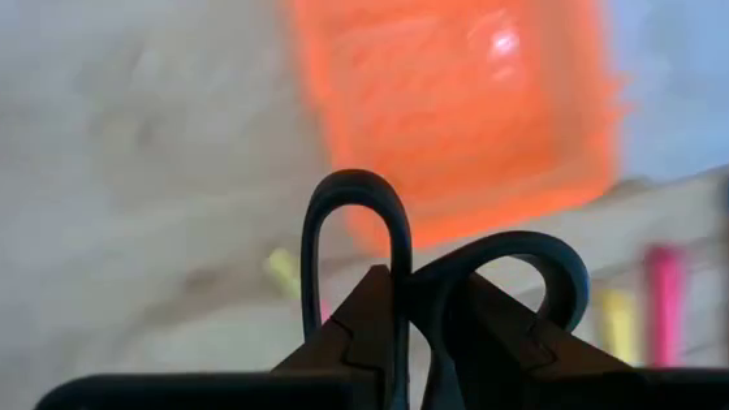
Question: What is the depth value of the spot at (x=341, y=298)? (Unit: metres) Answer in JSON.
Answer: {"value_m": 0.226}

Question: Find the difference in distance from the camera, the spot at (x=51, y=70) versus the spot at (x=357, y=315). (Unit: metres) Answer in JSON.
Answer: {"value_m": 0.114}

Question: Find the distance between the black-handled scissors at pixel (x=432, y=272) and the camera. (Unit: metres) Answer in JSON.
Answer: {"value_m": 0.093}

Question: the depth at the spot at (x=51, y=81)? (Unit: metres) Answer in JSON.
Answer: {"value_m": 0.190}

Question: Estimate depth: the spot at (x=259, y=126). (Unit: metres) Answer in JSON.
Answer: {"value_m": 0.208}

